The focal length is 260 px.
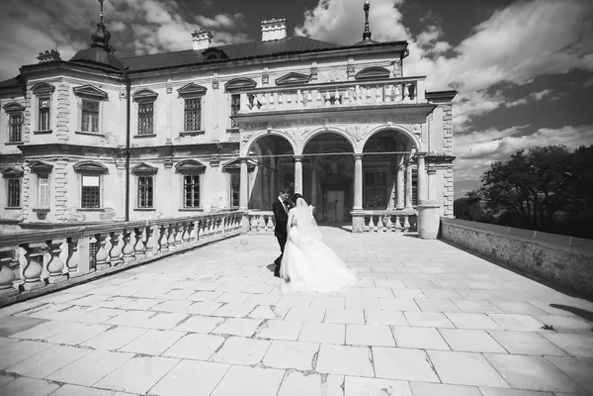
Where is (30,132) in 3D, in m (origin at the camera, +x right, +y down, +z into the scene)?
(-18.73, -4.62, 18.42)

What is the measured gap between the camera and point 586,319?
3.33m

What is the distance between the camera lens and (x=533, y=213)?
113ft

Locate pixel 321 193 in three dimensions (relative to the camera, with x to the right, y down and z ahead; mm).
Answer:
(1775, -313, 18453)

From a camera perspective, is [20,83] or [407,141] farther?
[20,83]

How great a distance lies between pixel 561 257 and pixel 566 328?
7.60 ft

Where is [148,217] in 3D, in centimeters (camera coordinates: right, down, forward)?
(-1080, 141, 1916)

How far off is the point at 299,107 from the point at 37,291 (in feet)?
37.8

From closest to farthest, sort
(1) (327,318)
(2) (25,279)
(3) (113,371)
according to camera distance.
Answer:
(3) (113,371) → (1) (327,318) → (2) (25,279)

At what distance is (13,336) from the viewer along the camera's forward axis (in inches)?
118

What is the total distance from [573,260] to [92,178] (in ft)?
79.2

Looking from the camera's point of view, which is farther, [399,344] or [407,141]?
[407,141]

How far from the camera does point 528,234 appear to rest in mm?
5773

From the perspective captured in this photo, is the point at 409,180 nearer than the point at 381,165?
Yes

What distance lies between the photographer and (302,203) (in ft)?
17.4

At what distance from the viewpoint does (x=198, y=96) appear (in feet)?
61.9

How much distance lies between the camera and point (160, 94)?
1950 cm

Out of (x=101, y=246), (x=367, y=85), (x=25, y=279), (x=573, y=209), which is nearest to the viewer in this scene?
(x=25, y=279)

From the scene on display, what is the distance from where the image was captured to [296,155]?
1291 centimetres

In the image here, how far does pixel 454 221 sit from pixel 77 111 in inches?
938

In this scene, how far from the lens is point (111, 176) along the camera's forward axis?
1928cm

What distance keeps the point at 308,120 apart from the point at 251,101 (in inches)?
151

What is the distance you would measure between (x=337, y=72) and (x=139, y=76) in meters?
14.6
